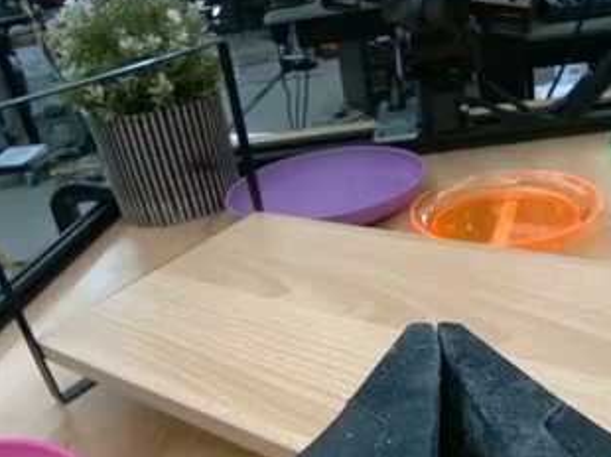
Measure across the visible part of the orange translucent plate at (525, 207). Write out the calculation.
Physical size ~ 15.5 cm
Edge pixels: (412, 210), (600, 210)
Apparent size = 600 - 412 = 188 px
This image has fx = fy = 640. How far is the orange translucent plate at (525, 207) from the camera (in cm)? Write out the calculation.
Depth = focal length * physical size / apparent size = 640 * 15.5 / 188 = 52.8 cm
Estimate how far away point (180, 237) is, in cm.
61.7
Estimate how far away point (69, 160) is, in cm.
358.1
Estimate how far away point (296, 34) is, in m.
1.086
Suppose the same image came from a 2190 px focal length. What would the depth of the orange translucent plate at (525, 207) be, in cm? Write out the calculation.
Depth = focal length * physical size / apparent size = 2190 * 15.5 / 188 = 180.6 cm
